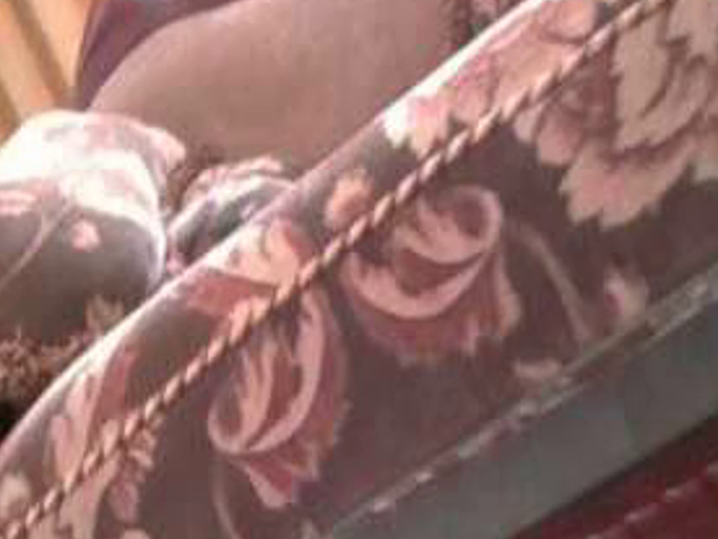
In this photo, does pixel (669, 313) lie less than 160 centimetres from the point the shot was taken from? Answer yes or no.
yes
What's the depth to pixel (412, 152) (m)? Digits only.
0.698
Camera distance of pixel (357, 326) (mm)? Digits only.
695
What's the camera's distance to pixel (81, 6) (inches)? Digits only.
93.4
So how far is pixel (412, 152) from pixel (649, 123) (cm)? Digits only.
18.4
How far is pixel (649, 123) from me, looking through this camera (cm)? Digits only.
64.1
